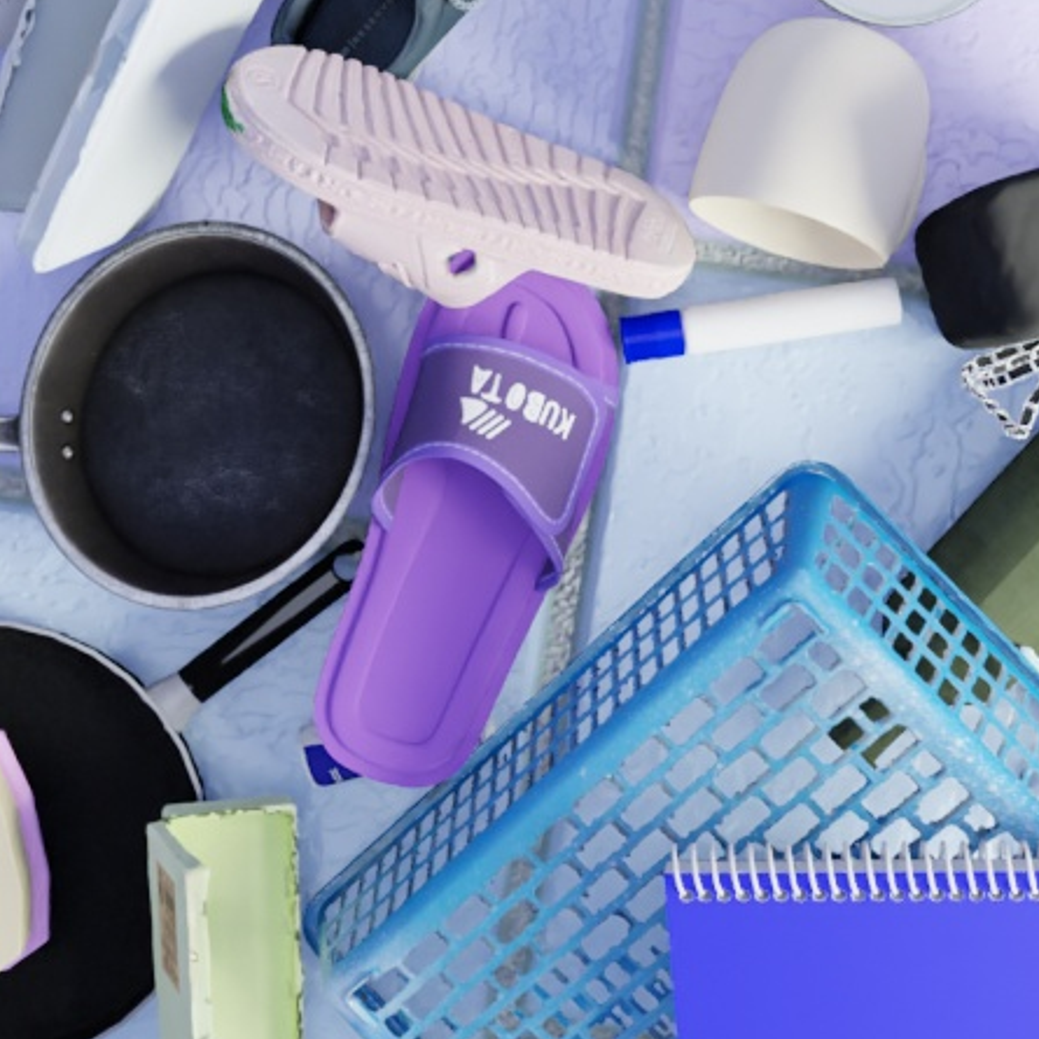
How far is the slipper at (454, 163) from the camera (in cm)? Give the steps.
Opposite edges: (224, 83), (689, 276)
True size across the line of sight ≈ 23.2 cm
Size in the image = √((689 − 224)² + (276 − 83)²) = 503 px
Focal length ≈ 2140 px
Depth = focal length × true size / size in the image = 2140 × 23.2 / 503 = 98.7 cm
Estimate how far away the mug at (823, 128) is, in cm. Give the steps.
Opposite edges: (814, 17), (814, 266)
True size across the line of sight ≈ 11.6 cm
Size in the image = 266 − 17 = 249 px
Depth = focal length × true size / size in the image = 2140 × 11.6 / 249 = 99.7 cm
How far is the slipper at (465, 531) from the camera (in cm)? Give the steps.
Opposite edges: (543, 273), (407, 789)
True size across the line of sight ≈ 24.9 cm
Size in the image = √((543 − 407)² + (789 − 273)²) = 534 px
Depth = focal length × true size / size in the image = 2140 × 24.9 / 534 = 99.8 cm
